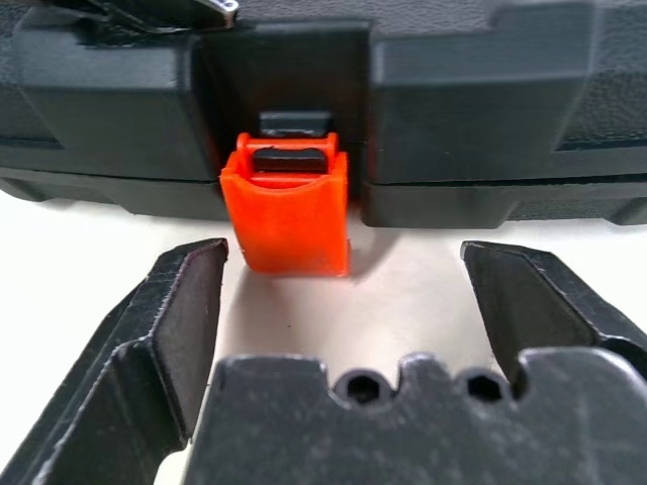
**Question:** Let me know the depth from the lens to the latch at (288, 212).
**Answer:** Close to 8.7 cm.

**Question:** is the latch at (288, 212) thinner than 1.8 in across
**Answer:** Yes

